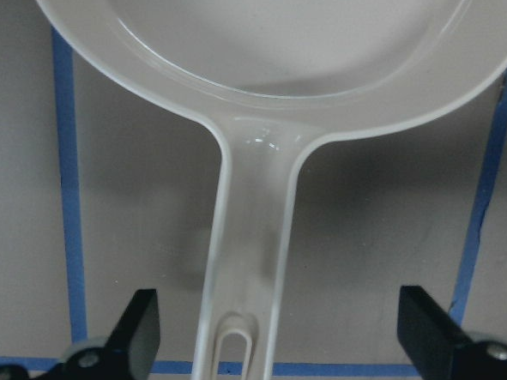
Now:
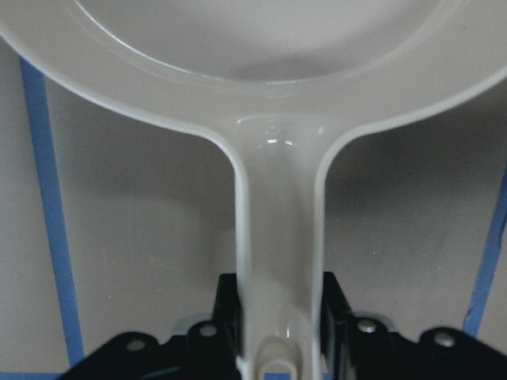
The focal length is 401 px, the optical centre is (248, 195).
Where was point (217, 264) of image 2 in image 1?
hidden
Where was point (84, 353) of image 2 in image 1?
[88, 338]
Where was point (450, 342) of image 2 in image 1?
on the gripper
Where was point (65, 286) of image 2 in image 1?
[75, 270]
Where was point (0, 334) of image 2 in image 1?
[7, 318]
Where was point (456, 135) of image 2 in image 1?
[437, 137]
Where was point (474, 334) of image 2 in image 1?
[459, 325]
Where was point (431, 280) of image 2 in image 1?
[416, 273]
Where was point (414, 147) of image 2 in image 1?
[400, 146]
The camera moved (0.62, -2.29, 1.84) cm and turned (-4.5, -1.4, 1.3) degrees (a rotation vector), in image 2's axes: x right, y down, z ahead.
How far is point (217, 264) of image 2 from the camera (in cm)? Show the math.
In image 1: hidden, so can't triangulate
Depth ~ 22.1 cm
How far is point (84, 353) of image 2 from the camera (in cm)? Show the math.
In image 1: (88, 338)
Lens distortion: small
Without the rotation = (88, 338) rotated by (4.5, 1.4, -1.3) degrees = (106, 306)
Shift in y = 306 - 353 = -47 px
Pixels from centre = 306 - 195 = 111 px
Depth = (focal length * move down - pixels from centre * move ahead) / shift = (401 * (-2.29) - 111 * 1.84) / (-47) = (-918.29 - 204.24) / (-47) = -1122.53 / (-47) = 23.9 cm
